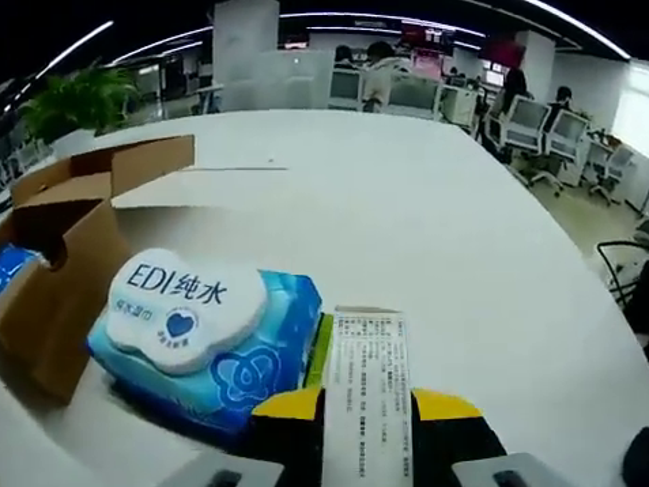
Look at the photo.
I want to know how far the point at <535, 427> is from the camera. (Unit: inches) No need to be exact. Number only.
5

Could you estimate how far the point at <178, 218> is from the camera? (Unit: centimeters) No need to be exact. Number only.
34

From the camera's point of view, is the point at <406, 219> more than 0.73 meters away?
Nope

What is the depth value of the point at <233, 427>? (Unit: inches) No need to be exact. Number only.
4

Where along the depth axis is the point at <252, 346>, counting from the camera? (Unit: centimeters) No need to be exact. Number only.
13

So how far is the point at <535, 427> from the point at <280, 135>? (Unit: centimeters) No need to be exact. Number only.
70

